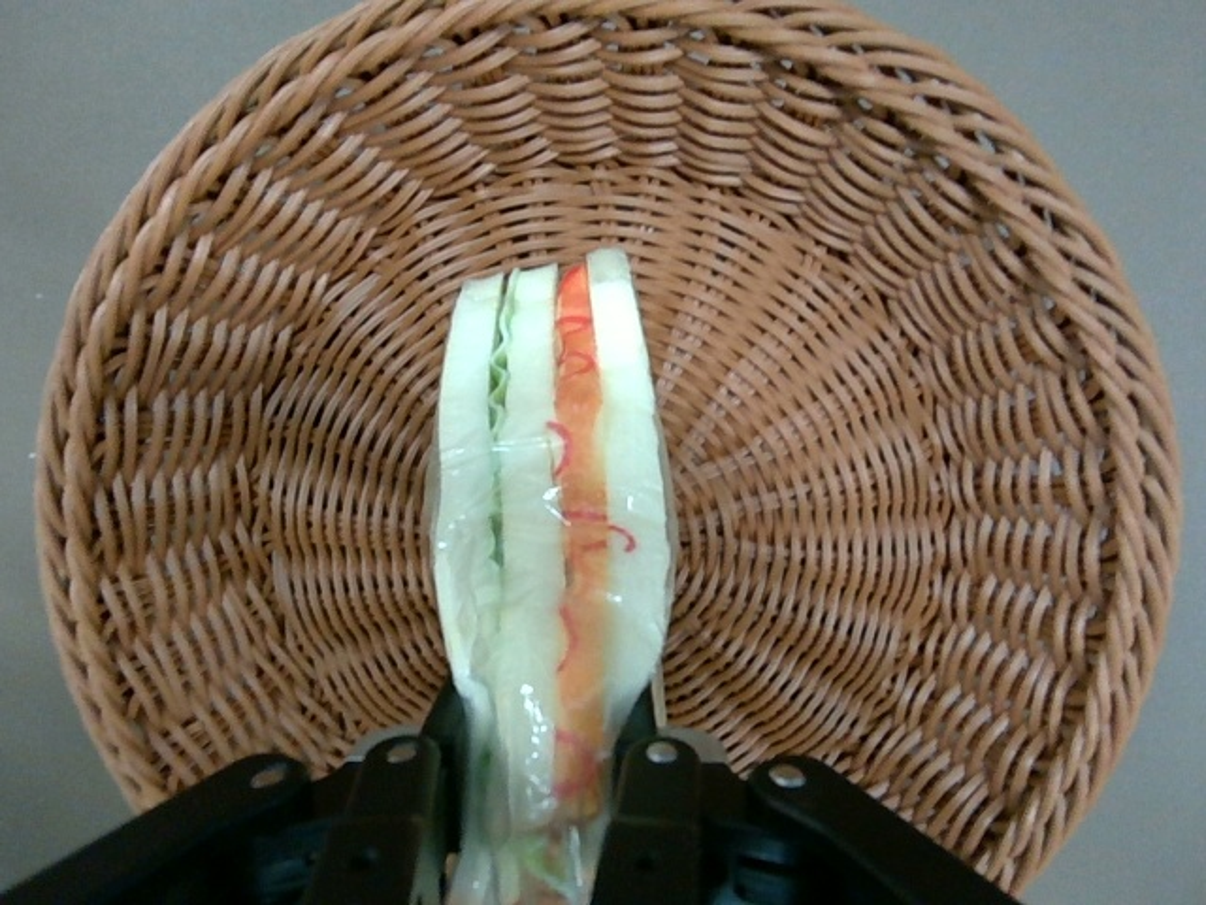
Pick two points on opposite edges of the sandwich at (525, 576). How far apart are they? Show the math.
True size ≈ 4.6 cm
Opposite edges: (434, 576), (671, 576)
Apparent size = 671 − 434 = 237 px
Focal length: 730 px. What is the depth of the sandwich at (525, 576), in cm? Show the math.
Depth = focal length × true size / apparent size = 730 × 4.6 / 237 = 14.2 cm
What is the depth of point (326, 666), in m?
0.240
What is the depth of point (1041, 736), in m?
0.196
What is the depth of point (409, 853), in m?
0.089
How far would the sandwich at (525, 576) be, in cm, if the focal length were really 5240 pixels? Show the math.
Depth = focal length × true size / apparent size = 5240 × 4.6 / 237 = 101.7 cm
